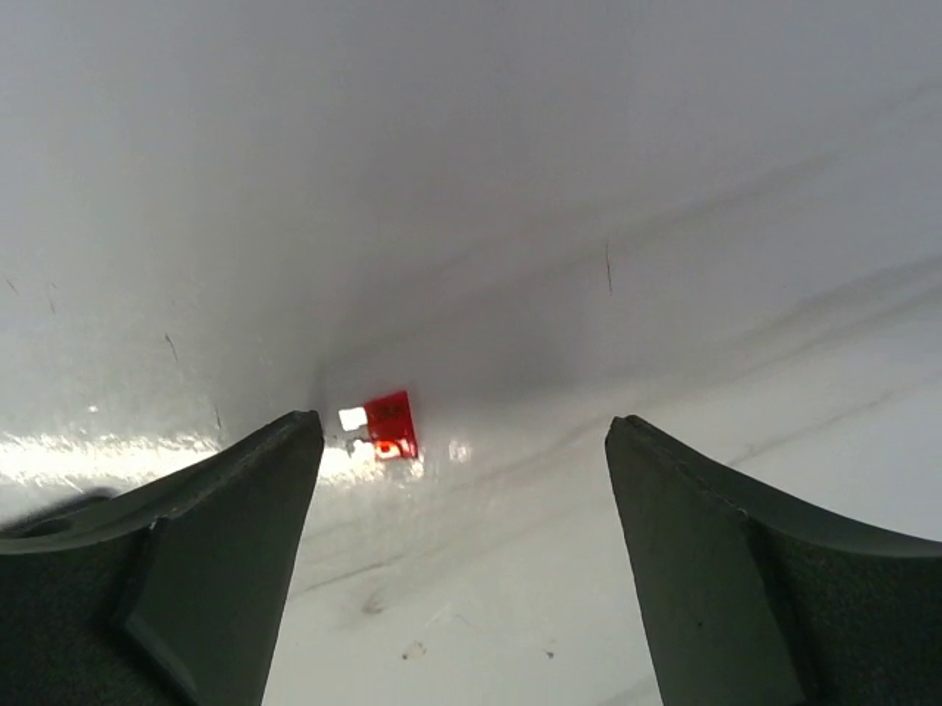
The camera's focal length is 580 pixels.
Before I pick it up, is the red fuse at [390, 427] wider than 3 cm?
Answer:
no
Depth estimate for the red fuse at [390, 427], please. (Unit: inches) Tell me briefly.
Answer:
The camera is separated from the red fuse at [390, 427] by 6.2 in.
